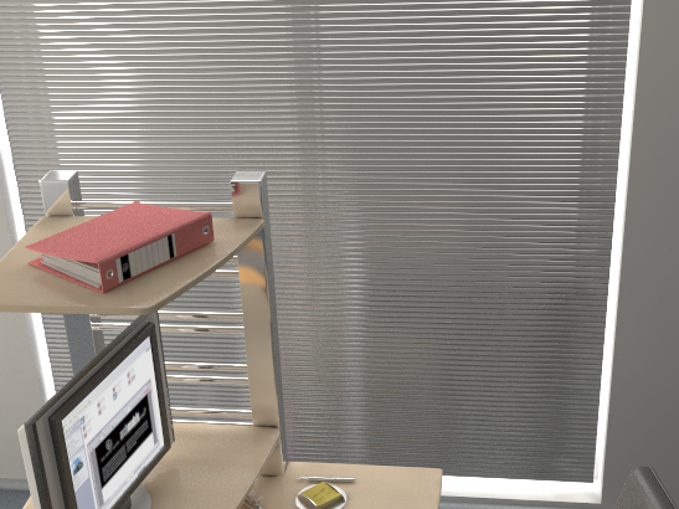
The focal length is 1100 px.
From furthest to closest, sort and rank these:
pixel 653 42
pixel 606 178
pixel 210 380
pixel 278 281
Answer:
pixel 278 281, pixel 606 178, pixel 653 42, pixel 210 380

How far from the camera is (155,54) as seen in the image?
343 centimetres

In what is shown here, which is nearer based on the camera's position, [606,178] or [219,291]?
[606,178]

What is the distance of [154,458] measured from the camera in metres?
2.59

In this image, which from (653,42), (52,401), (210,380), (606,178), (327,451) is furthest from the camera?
(327,451)

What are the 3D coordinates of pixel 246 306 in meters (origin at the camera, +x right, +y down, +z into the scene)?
(-0.23, 0.13, 2.70)

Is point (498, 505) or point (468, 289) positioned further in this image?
point (498, 505)

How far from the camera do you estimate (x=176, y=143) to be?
3544mm

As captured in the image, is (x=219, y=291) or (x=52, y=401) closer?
(x=52, y=401)

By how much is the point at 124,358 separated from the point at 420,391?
1619mm

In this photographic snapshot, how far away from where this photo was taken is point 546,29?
10.7 feet

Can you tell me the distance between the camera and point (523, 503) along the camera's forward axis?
3869mm

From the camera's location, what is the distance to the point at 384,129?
135 inches

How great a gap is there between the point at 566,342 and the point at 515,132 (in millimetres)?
747

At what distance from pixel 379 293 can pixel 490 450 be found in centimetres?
72

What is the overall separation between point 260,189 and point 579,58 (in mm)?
1208

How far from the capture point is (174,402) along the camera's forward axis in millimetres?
3966

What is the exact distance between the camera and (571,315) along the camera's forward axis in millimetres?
3615

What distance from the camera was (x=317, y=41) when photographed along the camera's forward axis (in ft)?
11.0

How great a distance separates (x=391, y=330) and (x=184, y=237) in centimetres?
146

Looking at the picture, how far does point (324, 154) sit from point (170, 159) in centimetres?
51

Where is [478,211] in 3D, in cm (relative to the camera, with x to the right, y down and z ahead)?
(44, -13, 351)

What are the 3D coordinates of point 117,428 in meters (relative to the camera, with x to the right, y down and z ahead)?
(-0.49, 0.39, 2.41)
